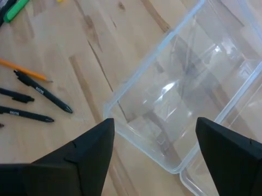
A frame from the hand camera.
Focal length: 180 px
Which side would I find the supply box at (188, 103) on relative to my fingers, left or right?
Right

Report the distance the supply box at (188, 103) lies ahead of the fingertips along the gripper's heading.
148 mm

